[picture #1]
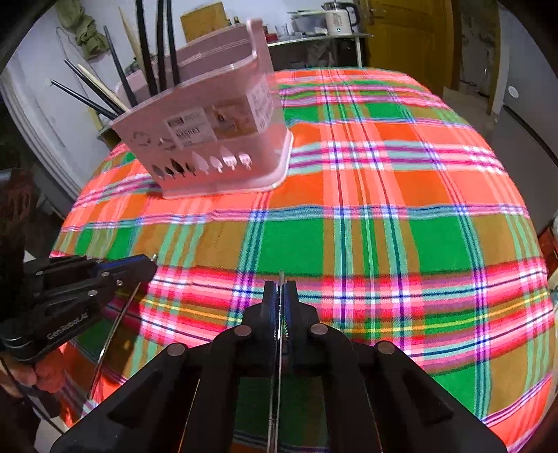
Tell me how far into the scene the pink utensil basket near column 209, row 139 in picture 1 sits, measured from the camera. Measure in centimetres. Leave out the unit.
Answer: 14.9
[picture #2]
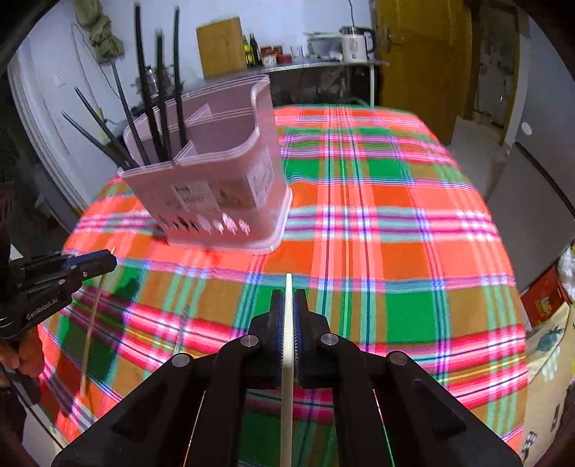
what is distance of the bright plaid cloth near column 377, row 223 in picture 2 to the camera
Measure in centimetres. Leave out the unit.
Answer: 21.0
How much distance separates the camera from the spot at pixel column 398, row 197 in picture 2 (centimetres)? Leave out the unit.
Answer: 22.4
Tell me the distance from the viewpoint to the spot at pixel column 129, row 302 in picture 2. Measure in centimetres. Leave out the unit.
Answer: 20.1
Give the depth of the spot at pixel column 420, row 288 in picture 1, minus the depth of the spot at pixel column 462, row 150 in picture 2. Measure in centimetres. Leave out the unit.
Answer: -135.0
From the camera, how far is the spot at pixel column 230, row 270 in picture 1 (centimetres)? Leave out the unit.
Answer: 15.0
